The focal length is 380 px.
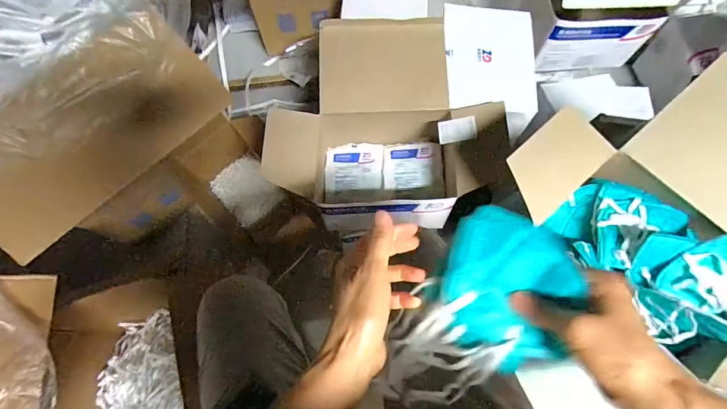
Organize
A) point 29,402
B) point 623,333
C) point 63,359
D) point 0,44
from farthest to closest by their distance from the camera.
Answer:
point 63,359, point 0,44, point 29,402, point 623,333

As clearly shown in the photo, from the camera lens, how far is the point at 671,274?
1.693ft

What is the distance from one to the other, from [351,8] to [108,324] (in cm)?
85.6

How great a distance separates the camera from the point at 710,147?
1.767 ft

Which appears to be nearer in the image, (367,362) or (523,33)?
(367,362)

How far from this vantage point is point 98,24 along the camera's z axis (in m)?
0.540

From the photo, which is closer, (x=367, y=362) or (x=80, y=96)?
(x=367, y=362)

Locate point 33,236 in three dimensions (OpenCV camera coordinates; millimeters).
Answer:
(-538, 52, 619)

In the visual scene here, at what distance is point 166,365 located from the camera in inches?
28.16

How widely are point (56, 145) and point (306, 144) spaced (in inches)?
15.27

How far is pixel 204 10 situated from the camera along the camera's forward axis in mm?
1051

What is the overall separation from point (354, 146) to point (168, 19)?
1.381 ft

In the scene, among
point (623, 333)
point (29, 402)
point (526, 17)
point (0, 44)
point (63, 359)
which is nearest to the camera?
point (623, 333)

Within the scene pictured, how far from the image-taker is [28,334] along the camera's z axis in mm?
494

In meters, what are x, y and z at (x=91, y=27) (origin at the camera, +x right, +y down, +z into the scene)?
(-0.385, -0.251, 0.540)

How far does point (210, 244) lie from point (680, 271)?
0.939m

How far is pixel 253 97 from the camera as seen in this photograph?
1.052m

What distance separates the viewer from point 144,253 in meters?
0.814

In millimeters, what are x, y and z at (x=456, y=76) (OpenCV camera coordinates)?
(186, -256, 762)

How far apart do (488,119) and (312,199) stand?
35.8 cm

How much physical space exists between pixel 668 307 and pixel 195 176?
94.7cm

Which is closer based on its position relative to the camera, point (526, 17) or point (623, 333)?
point (623, 333)

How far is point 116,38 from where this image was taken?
557 millimetres
